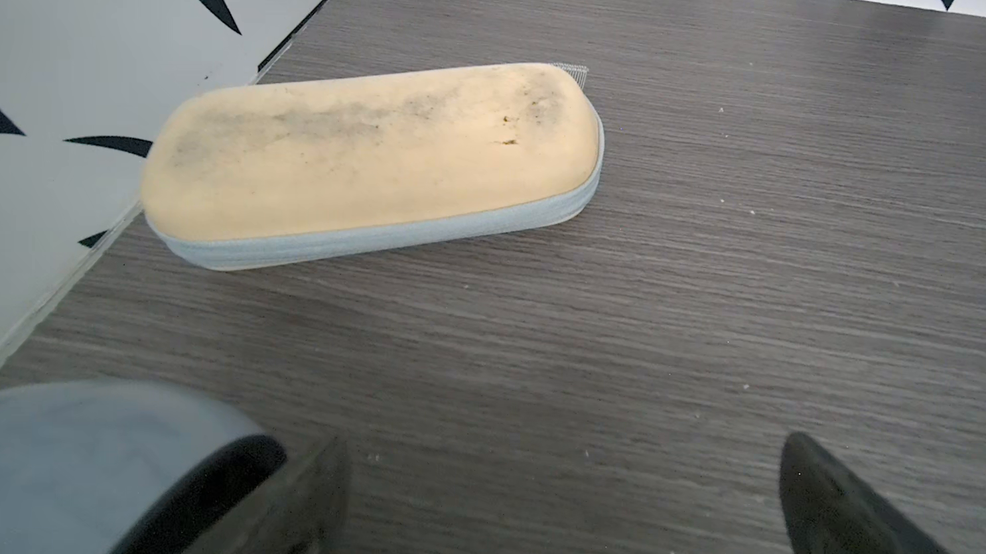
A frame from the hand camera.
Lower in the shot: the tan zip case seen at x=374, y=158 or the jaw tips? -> the jaw tips
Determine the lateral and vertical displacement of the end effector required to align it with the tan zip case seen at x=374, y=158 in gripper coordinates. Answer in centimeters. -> left 6.8 centimeters, then up 2.8 centimeters
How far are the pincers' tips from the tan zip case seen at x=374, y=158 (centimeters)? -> 12.3 centimeters
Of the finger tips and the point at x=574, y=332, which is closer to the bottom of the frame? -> the finger tips
